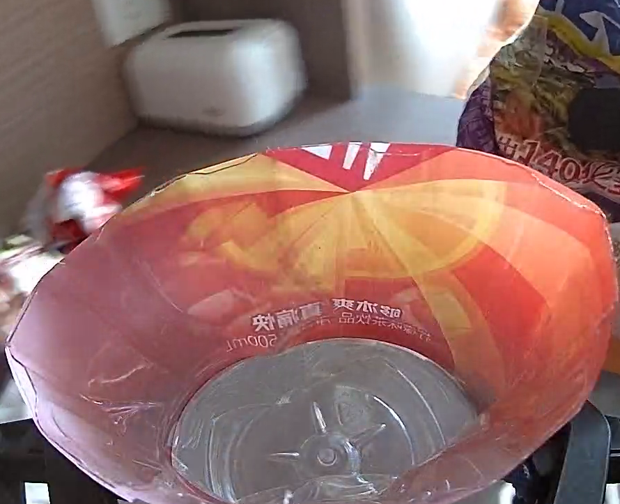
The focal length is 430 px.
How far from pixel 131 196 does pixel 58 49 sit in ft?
0.562

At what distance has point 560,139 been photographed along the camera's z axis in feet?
0.393

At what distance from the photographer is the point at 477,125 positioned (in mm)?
142

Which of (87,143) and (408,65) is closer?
(87,143)

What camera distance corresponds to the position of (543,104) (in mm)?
120

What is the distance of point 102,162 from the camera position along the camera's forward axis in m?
0.412

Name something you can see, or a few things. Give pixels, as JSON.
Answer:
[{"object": "loose red-orange label", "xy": [322, 303]}]

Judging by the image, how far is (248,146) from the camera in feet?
1.284

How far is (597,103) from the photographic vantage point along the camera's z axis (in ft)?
0.333

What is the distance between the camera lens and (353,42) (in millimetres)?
388

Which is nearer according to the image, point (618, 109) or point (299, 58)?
point (618, 109)

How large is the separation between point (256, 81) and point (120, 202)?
163mm

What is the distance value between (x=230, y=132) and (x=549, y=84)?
0.326 meters

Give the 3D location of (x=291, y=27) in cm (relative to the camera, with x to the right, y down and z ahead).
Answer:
(-2.0, -22.9, 39.7)

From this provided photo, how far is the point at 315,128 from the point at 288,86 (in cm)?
5.6

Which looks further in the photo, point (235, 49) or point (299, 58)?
point (299, 58)

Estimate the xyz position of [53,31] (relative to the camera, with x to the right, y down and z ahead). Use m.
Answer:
(-0.252, -0.205, 0.319)

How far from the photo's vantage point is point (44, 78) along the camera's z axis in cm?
33.0
